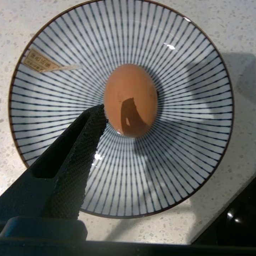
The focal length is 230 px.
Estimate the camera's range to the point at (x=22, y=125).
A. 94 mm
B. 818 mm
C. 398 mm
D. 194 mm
D. 194 mm
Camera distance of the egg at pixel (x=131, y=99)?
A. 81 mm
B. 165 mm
B. 165 mm
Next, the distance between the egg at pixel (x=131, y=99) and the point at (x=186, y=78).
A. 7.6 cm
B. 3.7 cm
A. 7.6 cm
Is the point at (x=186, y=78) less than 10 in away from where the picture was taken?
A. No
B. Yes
B. Yes
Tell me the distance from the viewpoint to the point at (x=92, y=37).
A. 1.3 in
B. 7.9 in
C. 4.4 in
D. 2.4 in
B. 7.9 in
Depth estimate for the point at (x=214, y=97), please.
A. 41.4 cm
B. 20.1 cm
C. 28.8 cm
B. 20.1 cm
